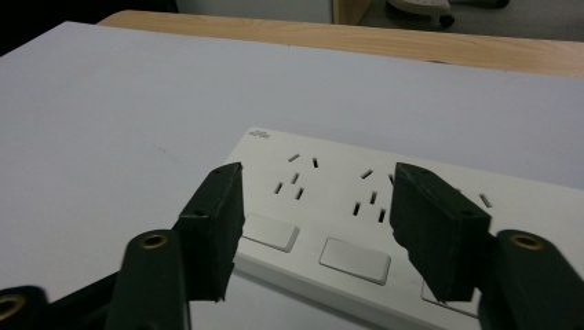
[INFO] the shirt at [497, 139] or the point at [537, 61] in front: Not found
